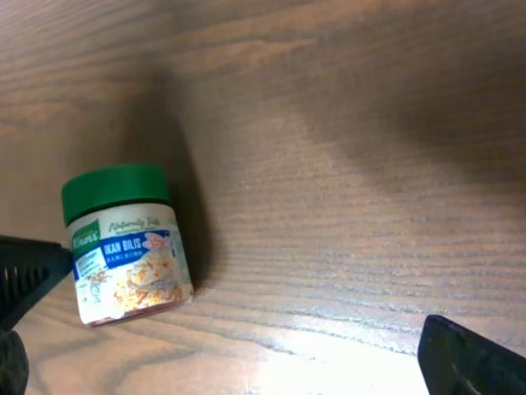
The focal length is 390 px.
The jar measures 6cm across.
